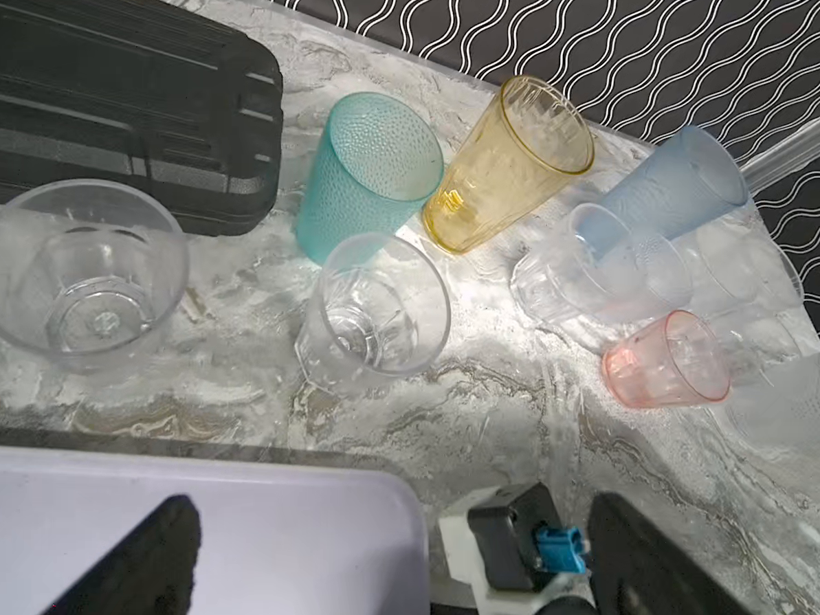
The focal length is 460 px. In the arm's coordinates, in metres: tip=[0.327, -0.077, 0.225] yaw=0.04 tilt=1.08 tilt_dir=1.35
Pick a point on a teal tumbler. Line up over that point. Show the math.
Teal tumbler: at (346, 199)
Spot straight below the gripper: (233, 546)
Offset right in the picture ≈ 0.020 m
Offset up in the picture ≈ 0.166 m
Picture right, in the arm's axes = (cos(yaw), sin(yaw)) = (cos(0.04), sin(0.04)) = (0.999, 0.040)
Picture up, in the arm's axes = (-sin(yaw), cos(yaw)) = (-0.040, 0.999)
Move = offset right × picture right + offset up × picture up = 0.020 × (0.999, 0.040) + 0.166 × (-0.040, 0.999) = (0.013, 0.167) m
New position = tip + move = (0.327, -0.077) + (0.013, 0.167) = (0.340, 0.090) m
Length of the move = √(0.013² + 0.167²) = 0.168 m
Lined up already (within 0.02 m)? 0.168 ≥ 0.02, so no
